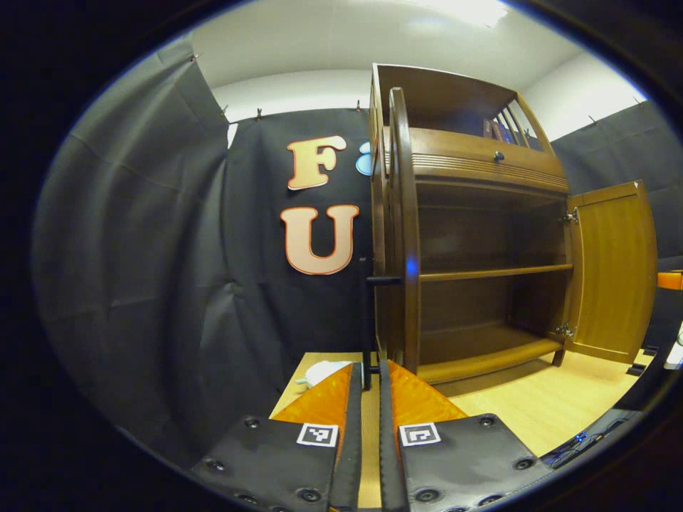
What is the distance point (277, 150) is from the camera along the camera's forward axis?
0.955m

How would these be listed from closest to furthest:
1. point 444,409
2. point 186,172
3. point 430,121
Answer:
point 444,409, point 186,172, point 430,121

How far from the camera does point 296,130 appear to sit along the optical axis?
975 mm

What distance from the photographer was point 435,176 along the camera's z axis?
42.2 centimetres

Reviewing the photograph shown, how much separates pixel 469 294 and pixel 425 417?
827 millimetres

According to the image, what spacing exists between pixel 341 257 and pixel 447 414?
0.832 meters

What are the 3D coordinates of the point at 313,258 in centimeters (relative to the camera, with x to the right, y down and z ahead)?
(-11.2, 1.1, 89.8)

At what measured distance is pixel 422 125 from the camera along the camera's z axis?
0.792m

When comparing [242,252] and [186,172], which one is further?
[242,252]

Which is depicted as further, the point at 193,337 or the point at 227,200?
the point at 227,200

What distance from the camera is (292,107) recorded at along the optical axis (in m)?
1.038

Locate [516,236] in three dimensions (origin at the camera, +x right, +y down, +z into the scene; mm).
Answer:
(669, -91, 683)

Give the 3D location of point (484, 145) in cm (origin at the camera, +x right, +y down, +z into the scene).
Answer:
(34.7, -32.1, 42.2)

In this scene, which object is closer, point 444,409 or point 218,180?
point 444,409

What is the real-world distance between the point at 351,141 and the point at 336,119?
0.679 feet

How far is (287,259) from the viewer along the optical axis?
36.06 inches

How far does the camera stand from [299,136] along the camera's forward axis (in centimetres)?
96.5

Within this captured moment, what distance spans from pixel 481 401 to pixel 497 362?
5.28 inches

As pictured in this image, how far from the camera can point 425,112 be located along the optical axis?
768 millimetres

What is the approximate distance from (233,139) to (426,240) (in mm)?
1076

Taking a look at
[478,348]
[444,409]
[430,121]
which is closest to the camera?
[444,409]

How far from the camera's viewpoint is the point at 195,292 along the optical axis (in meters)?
0.673

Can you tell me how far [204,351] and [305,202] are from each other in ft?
2.521
